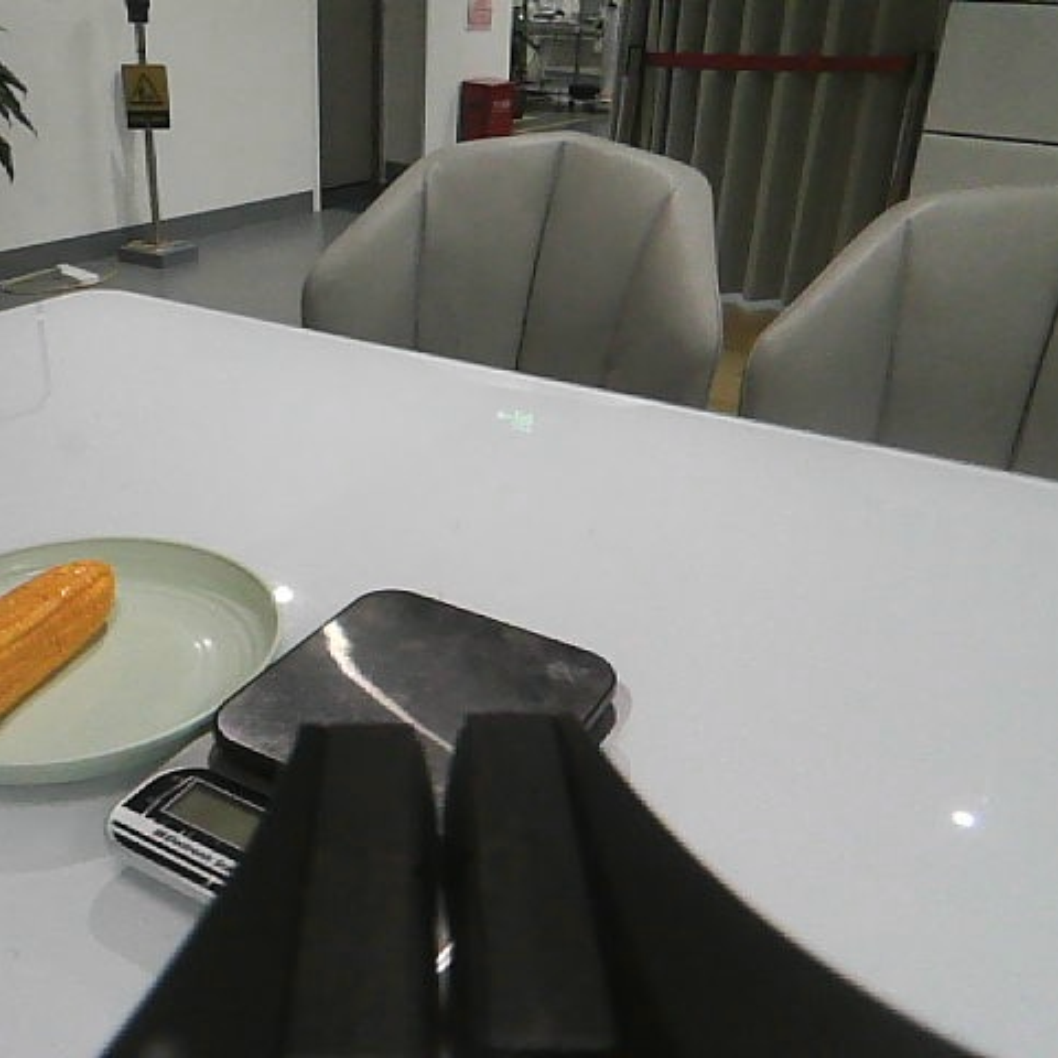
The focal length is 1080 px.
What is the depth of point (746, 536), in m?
0.688
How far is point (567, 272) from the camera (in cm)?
122.3
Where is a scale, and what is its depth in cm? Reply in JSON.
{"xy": [413, 660], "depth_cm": 48.8}
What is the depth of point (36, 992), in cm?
36.7
